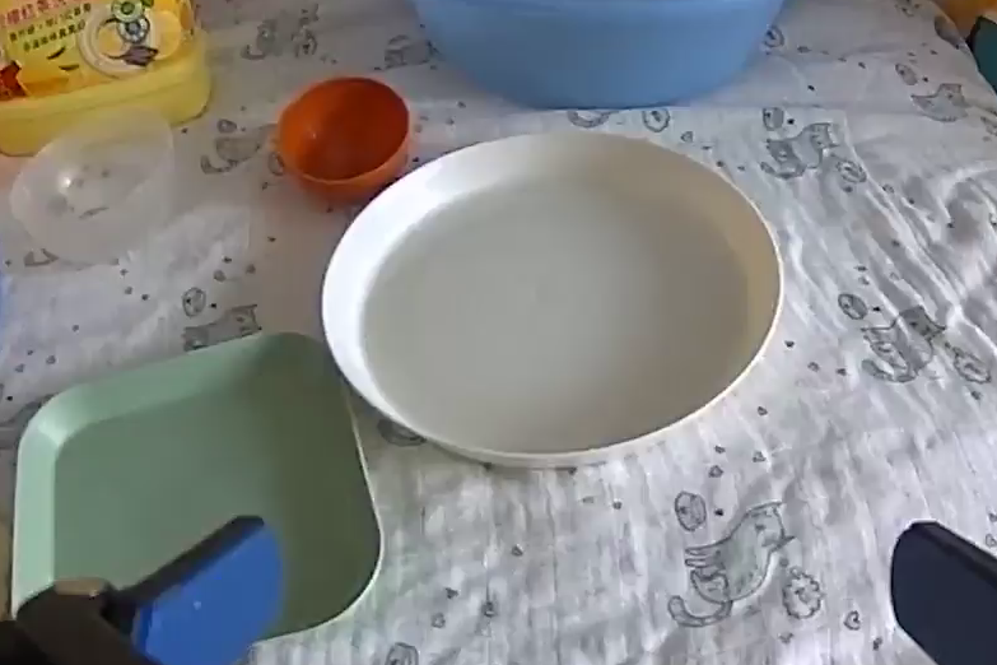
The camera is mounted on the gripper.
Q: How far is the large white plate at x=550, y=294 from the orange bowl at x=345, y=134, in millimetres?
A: 145 millimetres.
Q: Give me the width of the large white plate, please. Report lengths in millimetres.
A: 189 millimetres.
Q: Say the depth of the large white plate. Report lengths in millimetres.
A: 405 millimetres.
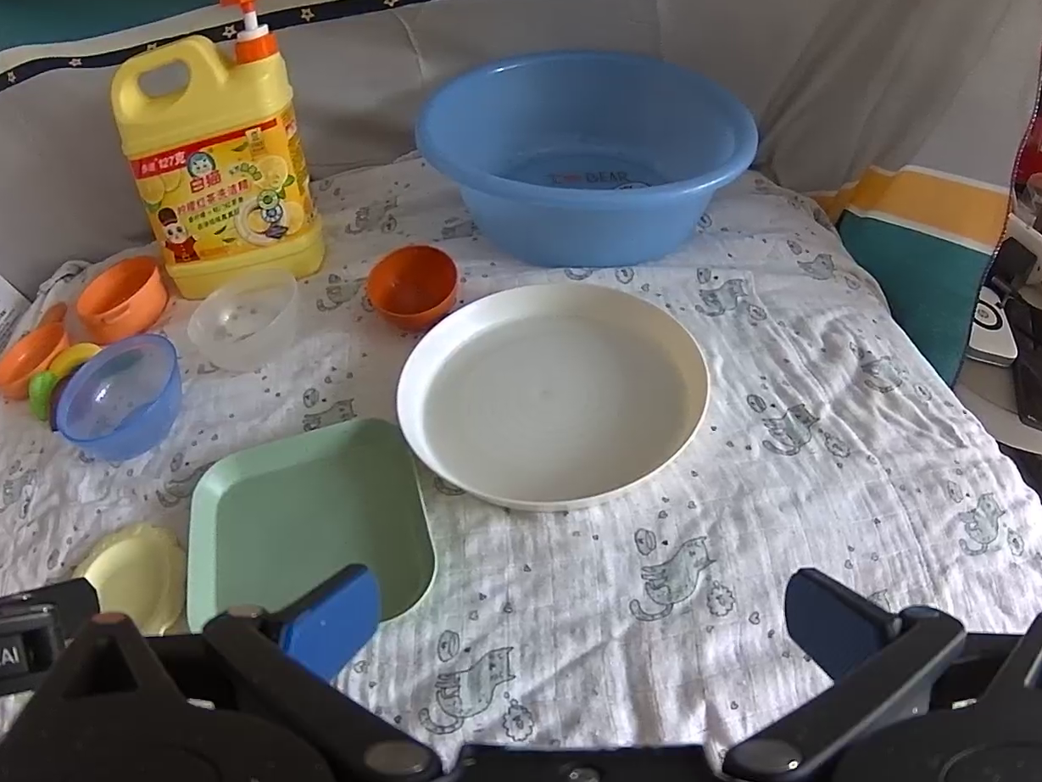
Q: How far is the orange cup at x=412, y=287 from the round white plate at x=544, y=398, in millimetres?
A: 144 millimetres.
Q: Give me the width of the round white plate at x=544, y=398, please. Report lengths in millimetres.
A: 189 millimetres.
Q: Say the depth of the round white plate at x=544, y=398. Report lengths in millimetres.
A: 394 millimetres.
